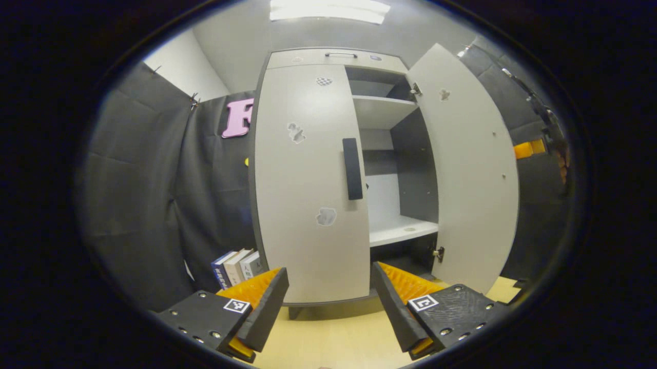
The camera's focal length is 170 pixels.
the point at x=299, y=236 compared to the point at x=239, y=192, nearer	The point at x=299, y=236.
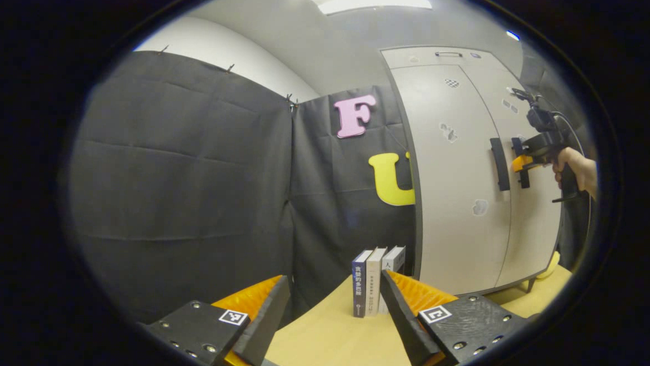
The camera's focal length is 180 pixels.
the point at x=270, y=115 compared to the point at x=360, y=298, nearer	The point at x=360, y=298.
